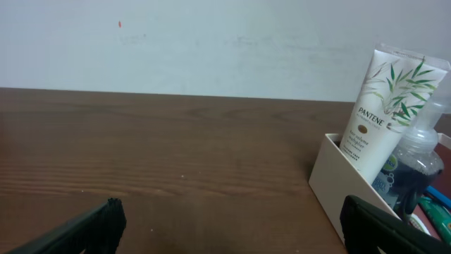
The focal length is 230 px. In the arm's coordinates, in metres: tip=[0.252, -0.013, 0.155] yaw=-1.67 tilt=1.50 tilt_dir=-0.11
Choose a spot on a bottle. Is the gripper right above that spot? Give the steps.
Bottle: at (414, 166)
Spot straight below the gripper: below the picture
Offset right in the picture ≈ 0.221 m
Offset up in the picture ≈ 0.137 m
Picture right, in the arm's axes = (cos(yaw), sin(yaw)) = (cos(-1.67), sin(-1.67)) = (-0.099, -0.995)
Picture up, in the arm's axes = (-sin(yaw), cos(yaw)) = (0.995, -0.099)
Move = offset right × picture right + offset up × picture up = 0.221 × (-0.099, -0.995) + 0.137 × (0.995, -0.099) = (0.114, -0.233) m
New position = tip + move = (0.252, -0.013) + (0.114, -0.233) = (0.366, -0.246) m
Length of the move = √(0.114² + (-0.233)²) = 0.259 m
Lined up (within 0.02 m)? 0.259 ≥ 0.02, so no
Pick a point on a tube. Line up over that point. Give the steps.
Tube: at (404, 76)
Spot straight below the gripper: below the picture
Offset right in the picture ≈ 0.172 m
Offset up in the picture ≈ 0.152 m
Picture right, in the arm's axes = (cos(yaw), sin(yaw)) = (cos(-1.67), sin(-1.67)) = (-0.099, -0.995)
Picture up, in the arm's axes = (-sin(yaw), cos(yaw)) = (0.995, -0.099)
Move = offset right × picture right + offset up × picture up = 0.172 × (-0.099, -0.995) + 0.152 × (0.995, -0.099) = (0.134, -0.186) m
New position = tip + move = (0.252, -0.013) + (0.134, -0.186) = (0.386, -0.199) m
Length of the move = √(0.134² + (-0.186)²) = 0.229 m
Lined up to begin with (within 0.02 m)? 0.229 ≥ 0.02, so no
